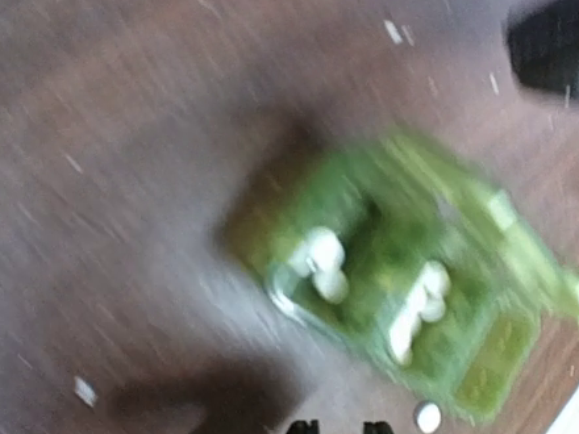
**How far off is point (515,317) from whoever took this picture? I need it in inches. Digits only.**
4.8

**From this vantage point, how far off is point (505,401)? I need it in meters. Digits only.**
0.149

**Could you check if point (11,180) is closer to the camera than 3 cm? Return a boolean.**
False

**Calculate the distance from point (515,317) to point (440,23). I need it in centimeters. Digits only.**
9.5

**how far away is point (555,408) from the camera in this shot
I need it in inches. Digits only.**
6.6

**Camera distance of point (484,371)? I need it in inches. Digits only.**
4.7

